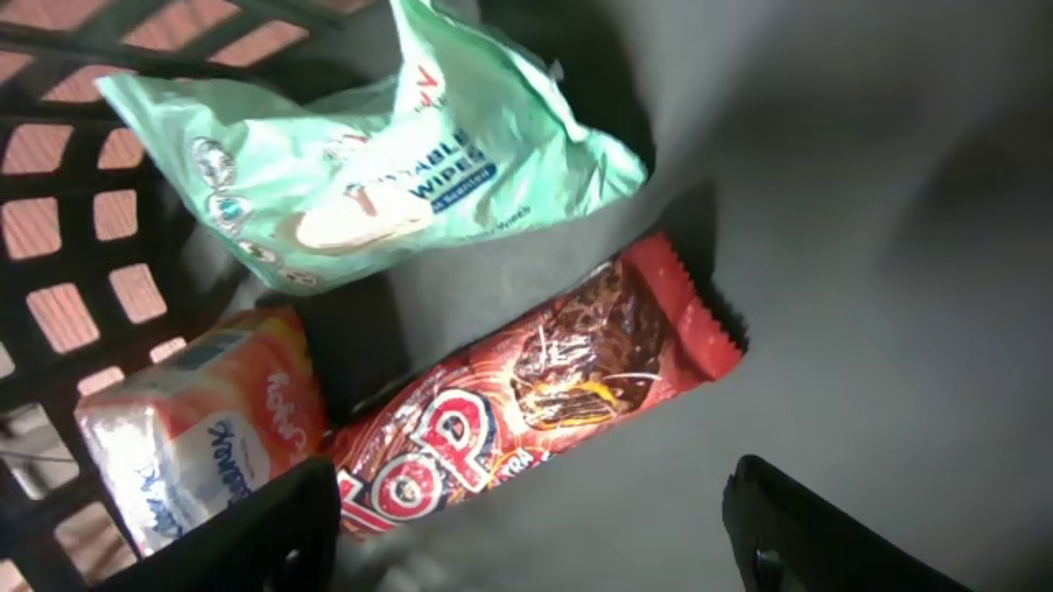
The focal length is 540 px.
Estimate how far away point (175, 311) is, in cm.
19.4
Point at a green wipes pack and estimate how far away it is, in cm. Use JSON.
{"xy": [445, 157], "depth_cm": 11.3}
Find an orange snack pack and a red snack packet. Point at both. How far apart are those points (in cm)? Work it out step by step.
Orange snack pack: pixel (194, 430), depth ≈ 13.7 cm
Red snack packet: pixel (622, 342), depth ≈ 14.6 cm
Offset across the image ≈ 11.4 cm
Depth offset = 14.6 - 13.7 = 0.9 cm
Distance = sqrt(offset across the image^2 + depth offset^2) = sqrt(11.4^2 + 0.9^2) = 11.4 cm
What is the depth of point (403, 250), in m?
0.149
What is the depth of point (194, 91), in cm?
13.0
